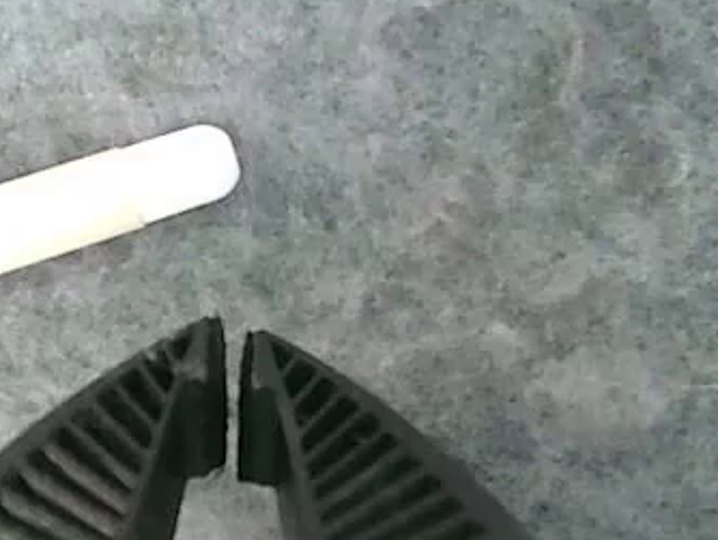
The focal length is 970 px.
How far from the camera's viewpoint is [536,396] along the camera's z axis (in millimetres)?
137

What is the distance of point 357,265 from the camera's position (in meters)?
0.139

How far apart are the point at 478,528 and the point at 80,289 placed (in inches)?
2.80

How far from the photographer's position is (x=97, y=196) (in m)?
0.131

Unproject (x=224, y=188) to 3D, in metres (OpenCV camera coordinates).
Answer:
(-0.019, -0.012, 0.136)

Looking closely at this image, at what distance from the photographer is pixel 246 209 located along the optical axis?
14.0cm

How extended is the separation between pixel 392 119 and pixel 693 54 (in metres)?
0.044

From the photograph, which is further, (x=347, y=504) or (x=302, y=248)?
(x=302, y=248)

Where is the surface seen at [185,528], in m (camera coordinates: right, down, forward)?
(-0.024, 0.036, 0.137)

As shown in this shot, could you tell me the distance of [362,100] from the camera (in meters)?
0.140

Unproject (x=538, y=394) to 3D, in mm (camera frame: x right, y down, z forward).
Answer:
(25, 17, 137)

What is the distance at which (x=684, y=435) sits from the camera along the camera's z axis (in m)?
0.137

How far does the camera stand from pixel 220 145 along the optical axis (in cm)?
13.4

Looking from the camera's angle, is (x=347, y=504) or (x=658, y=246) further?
(x=658, y=246)

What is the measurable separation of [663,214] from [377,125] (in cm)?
4.2

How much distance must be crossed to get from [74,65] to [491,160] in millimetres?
63

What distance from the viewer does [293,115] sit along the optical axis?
0.461 feet

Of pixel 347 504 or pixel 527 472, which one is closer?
pixel 347 504

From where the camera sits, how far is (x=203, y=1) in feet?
0.465

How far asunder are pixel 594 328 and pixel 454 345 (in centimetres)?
1.9
